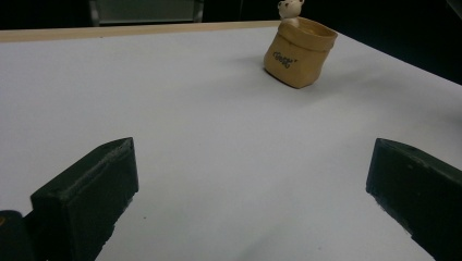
Could you tell me the width of the little tan bag?
Answer: 7.5 cm
